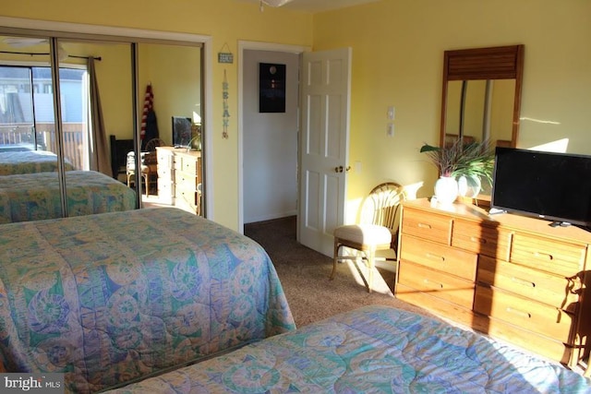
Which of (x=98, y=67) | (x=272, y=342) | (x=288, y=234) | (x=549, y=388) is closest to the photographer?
(x=549, y=388)

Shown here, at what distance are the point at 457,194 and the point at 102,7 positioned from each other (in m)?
3.23

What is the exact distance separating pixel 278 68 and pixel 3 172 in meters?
3.49

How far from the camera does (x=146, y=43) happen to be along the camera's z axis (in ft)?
14.2

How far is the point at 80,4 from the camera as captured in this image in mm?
3953

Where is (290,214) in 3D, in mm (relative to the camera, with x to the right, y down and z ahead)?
(-70, 243, 6883)

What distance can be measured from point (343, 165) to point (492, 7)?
186 cm

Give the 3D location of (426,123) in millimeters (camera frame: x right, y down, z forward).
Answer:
(1126, -637, 4273)

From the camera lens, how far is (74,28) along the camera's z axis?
3945 millimetres

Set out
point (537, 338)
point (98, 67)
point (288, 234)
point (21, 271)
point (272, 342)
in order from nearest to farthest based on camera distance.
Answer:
point (272, 342), point (21, 271), point (537, 338), point (98, 67), point (288, 234)

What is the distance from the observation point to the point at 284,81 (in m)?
6.40

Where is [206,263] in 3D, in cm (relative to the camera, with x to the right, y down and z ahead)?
(-47, 35, 259)

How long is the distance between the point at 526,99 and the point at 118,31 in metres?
3.26

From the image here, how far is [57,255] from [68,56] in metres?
2.19

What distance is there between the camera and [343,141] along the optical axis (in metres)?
4.79

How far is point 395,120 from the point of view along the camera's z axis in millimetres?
4539

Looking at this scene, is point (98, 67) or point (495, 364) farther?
point (98, 67)

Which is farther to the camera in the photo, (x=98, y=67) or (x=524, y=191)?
(x=98, y=67)

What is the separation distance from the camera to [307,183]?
17.6ft

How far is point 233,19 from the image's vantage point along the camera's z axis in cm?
475

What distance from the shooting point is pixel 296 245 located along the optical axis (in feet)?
18.0

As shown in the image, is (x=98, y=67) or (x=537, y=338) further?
(x=98, y=67)

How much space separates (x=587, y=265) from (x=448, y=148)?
1458 millimetres
